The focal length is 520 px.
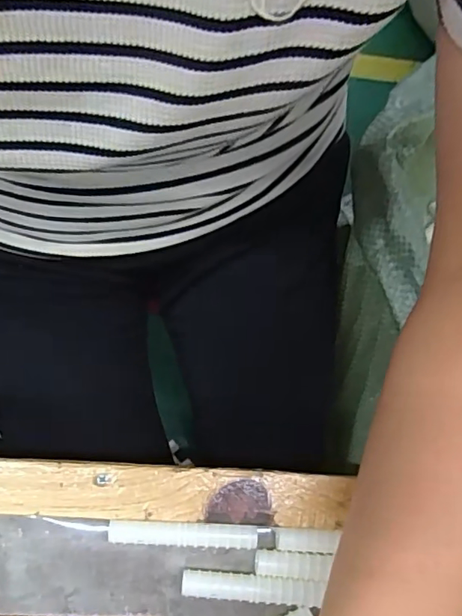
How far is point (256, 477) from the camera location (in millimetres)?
258

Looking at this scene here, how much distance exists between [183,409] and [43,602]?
25.2cm

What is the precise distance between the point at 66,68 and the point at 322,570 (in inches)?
10.59

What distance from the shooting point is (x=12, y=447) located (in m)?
0.406

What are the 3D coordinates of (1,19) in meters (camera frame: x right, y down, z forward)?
(-0.091, -0.109, 0.227)

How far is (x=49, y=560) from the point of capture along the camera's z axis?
255mm

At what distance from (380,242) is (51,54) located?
0.848ft

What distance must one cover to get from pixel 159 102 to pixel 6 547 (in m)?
0.236

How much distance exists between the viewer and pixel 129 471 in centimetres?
25.5

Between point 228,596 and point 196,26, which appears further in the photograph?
point 228,596

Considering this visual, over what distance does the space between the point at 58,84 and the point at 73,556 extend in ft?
0.757

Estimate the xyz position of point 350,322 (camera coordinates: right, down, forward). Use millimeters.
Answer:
(111, 19, 500)

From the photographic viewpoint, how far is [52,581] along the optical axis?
0.830 feet

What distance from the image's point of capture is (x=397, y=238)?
0.389m

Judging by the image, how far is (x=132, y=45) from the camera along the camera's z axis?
23.6 cm

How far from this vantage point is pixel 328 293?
0.477 metres

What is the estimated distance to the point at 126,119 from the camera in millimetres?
261

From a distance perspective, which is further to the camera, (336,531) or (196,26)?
(336,531)

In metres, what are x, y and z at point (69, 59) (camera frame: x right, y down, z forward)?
(-0.069, -0.100, 0.241)

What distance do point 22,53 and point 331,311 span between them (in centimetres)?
32.3
